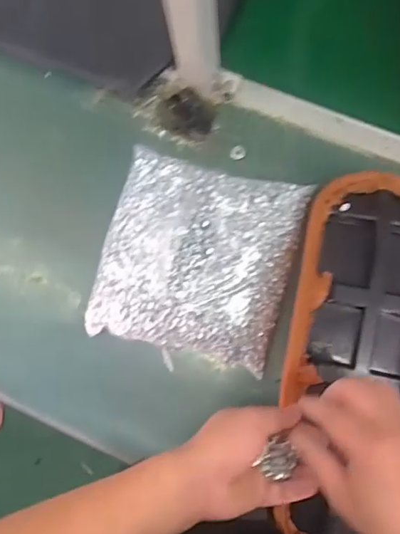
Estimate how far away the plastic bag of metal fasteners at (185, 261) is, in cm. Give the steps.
Opposite edges: (217, 170), (172, 349)
True size ≈ 24.0 cm
Size in pixels = √((217 - 172)² + (349 - 170)²) = 185 px
Focal length ≈ 500 px
Depth = focal length × true size / size in pixels = 500 × 24.0 / 185 = 64.9 cm
